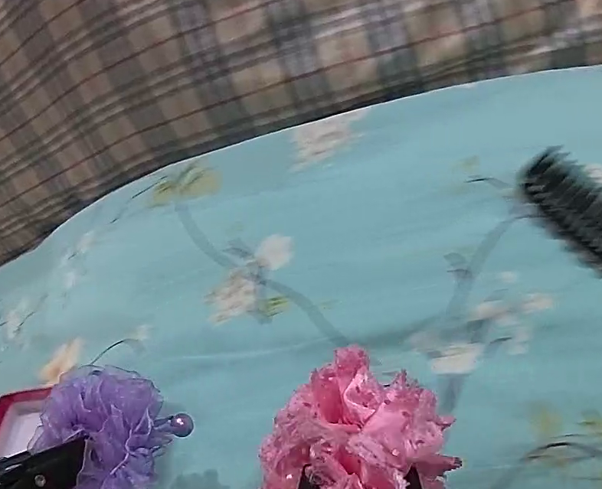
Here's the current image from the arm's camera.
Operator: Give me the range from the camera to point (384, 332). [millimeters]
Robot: 260 millimeters
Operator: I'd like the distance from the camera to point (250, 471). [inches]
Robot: 9.7 inches
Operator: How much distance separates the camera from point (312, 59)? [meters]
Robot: 0.397 meters
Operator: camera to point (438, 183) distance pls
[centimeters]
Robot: 30.7 centimeters
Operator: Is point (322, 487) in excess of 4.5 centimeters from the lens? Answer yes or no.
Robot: Yes
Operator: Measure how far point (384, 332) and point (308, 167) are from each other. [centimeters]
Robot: 17.0 centimeters
